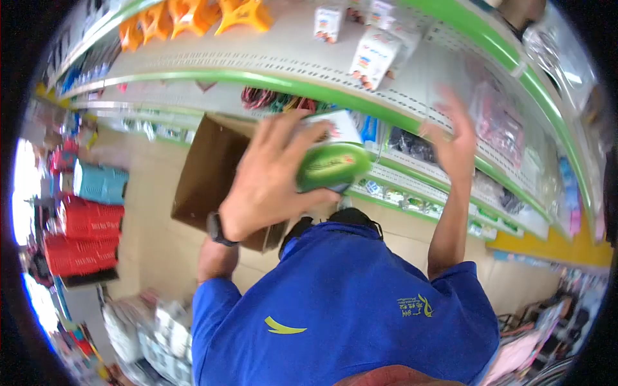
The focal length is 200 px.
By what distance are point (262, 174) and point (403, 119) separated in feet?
1.169

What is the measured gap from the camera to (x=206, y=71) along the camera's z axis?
0.364m

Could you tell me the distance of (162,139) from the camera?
5.118 ft

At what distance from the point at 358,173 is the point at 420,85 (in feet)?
1.117

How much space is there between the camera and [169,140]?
1.564 metres

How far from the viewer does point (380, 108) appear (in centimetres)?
39.3

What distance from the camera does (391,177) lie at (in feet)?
3.601

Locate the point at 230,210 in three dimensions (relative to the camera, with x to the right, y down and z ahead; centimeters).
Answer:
(-10.3, 1.5, 22.0)

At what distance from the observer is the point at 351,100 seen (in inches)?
14.82

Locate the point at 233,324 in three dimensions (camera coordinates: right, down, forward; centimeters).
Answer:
(-11.1, 16.8, 20.6)

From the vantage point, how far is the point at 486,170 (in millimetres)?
395

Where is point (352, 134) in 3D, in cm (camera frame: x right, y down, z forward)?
(4.8, -8.4, 25.3)

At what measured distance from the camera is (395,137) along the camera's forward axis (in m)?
0.647

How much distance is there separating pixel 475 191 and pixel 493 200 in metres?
0.137

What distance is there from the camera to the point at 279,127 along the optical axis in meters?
0.218
